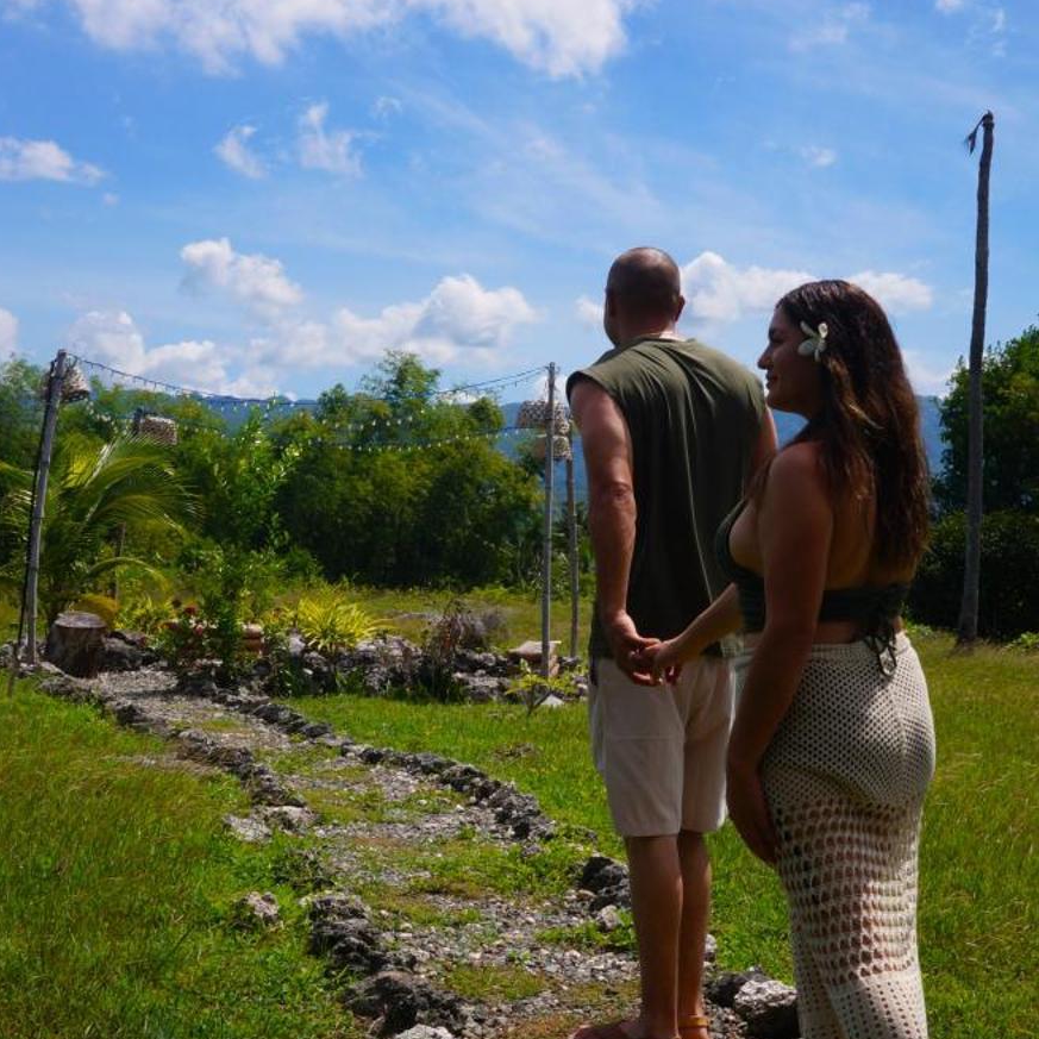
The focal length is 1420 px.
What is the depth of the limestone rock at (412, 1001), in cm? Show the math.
Opposite edges: (346, 1003), (460, 999)
True size ~ 35.3 cm
Size in the image = sqrt((460 - 346)**2 + (1003 - 999)**2) = 114 px
Distance from the camera = focal length * true size / size in the image = 1420 * 35.3 / 114 = 439.7 cm
